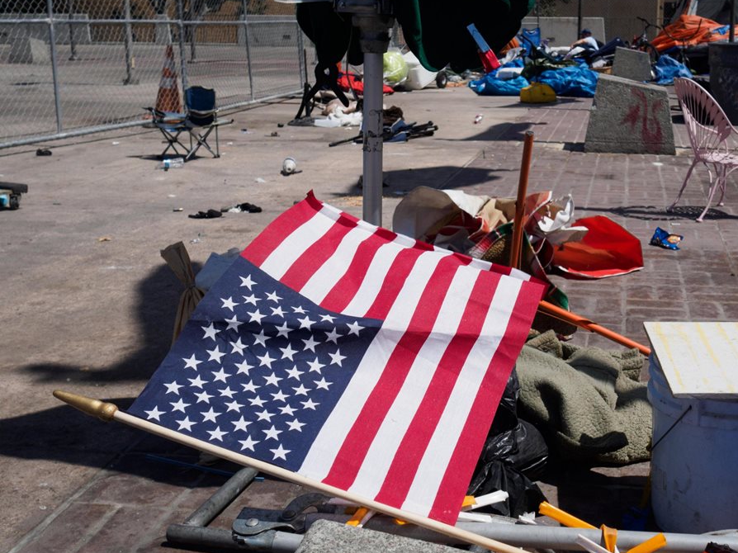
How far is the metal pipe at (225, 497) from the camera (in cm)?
343.2
